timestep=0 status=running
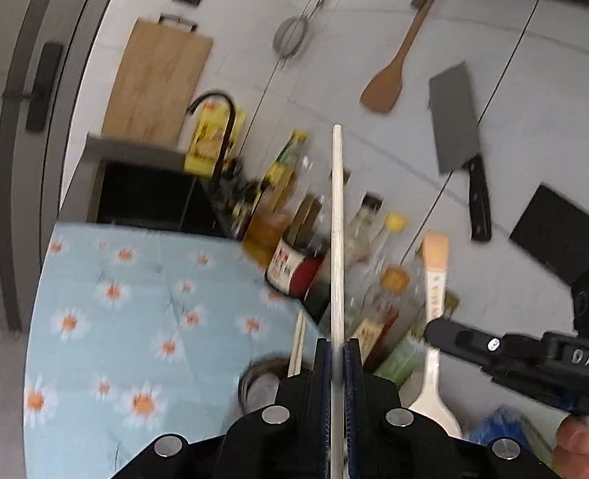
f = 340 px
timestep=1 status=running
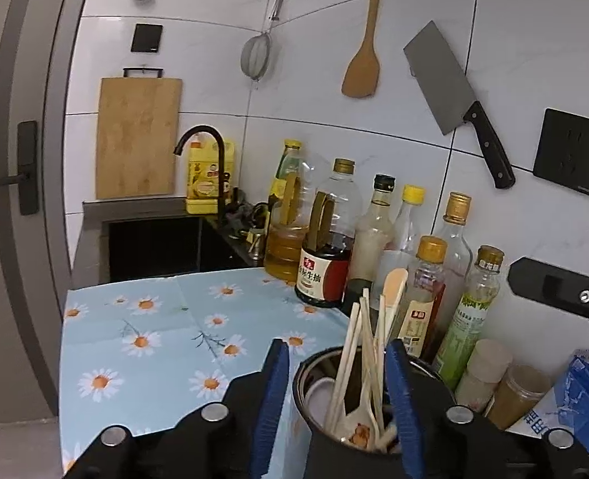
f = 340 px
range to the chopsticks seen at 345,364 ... 23cm
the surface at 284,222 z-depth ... 66cm
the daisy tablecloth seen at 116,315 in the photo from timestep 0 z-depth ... 44cm
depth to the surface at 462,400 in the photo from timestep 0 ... 41cm
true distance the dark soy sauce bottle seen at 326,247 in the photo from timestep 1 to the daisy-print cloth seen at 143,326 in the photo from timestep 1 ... 33cm
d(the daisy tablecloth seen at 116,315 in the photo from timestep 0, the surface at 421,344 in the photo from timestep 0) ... 43cm
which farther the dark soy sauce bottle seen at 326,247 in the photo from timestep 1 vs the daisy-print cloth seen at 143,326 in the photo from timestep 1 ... The dark soy sauce bottle
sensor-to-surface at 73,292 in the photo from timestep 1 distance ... 54cm
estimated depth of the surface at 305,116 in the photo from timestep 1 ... 79cm
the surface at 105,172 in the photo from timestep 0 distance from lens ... 85cm
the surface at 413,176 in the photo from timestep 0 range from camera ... 54cm
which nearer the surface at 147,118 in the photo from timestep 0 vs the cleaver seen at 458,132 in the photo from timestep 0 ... The cleaver seen at 458,132 in the photo from timestep 0
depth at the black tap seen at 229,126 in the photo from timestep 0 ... 95cm
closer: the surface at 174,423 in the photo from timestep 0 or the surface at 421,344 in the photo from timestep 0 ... The surface at 174,423 in the photo from timestep 0
